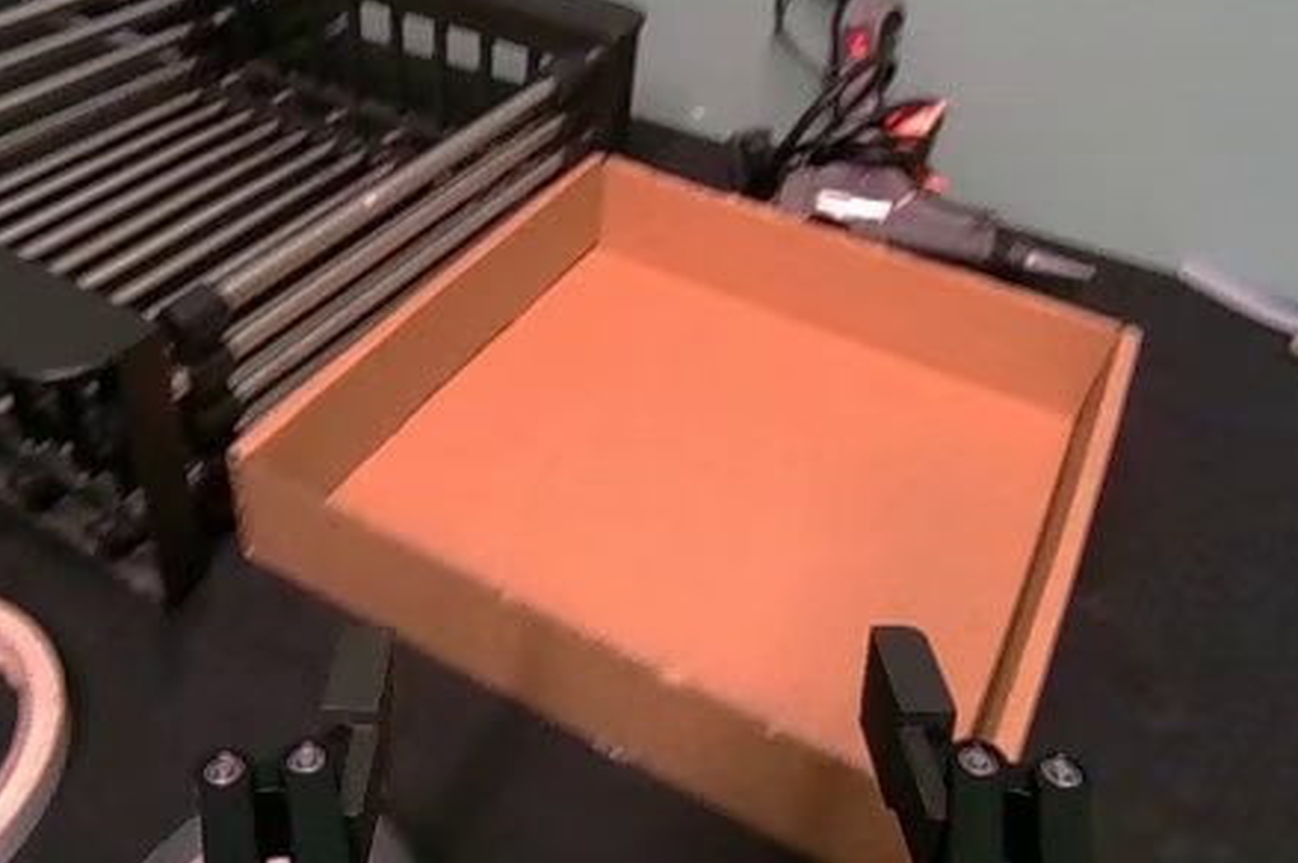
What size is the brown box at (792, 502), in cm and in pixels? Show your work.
Actual size: about 20.2 cm
Endpoints: (403, 308), (1054, 634)
Size in the image = sqrt((1054 - 403)^2 + (634 - 308)^2) = 728 px
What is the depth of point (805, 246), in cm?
41.9
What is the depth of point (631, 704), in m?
0.270
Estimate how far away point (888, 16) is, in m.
0.464
